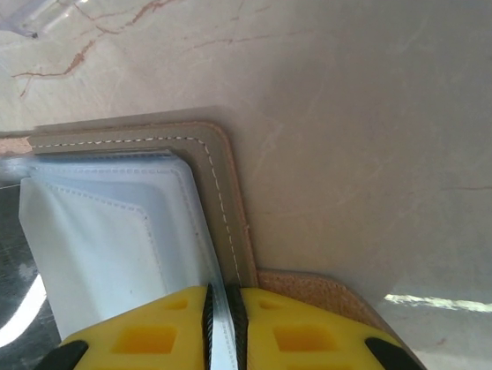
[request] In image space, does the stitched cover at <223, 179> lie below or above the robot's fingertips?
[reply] Above.
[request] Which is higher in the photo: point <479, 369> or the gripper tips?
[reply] The gripper tips.
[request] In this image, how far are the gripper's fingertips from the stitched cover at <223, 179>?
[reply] 37 millimetres.
